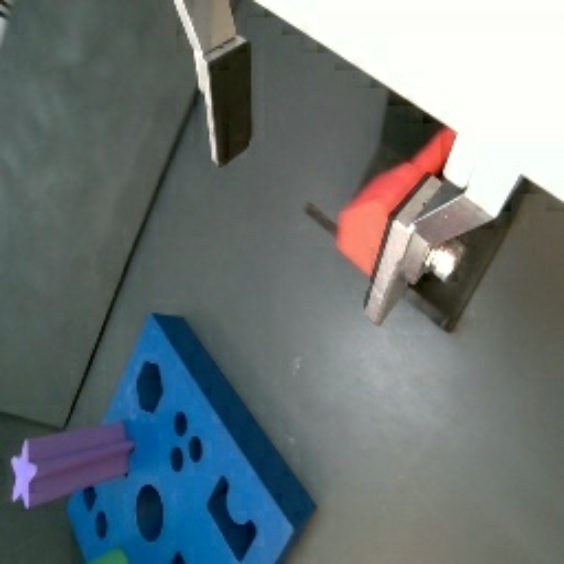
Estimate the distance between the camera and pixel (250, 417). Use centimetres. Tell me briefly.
Roughly 36.1 cm.
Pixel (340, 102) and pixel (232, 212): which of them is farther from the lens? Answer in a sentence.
The more distant is pixel (232, 212).
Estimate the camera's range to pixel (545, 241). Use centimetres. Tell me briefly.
25.4 cm.
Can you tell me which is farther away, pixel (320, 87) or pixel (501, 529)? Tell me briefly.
Farther: pixel (320, 87)
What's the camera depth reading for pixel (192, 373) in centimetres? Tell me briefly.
35.4 cm or so.
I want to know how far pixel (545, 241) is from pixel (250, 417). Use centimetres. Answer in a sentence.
I get 28.2 cm.
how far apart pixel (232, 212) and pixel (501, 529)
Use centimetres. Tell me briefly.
Looks like 33.3 cm.
